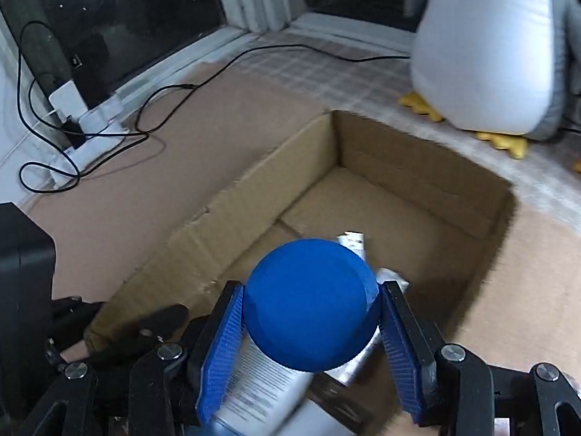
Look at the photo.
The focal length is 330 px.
(1) Please report the distance between the lens and the blue round lid at (310, 299). (in millimeters)
Solution: Its depth is about 106 millimeters.
(2) Tell me the width of the blue round lid at (310, 299) in the real world. (in millimeters)
Solution: About 46 millimeters across.
(3) Let me know the depth of the cardboard box at (431, 214). (in millimeters)
Solution: Roughly 257 millimeters from the viewpoint.
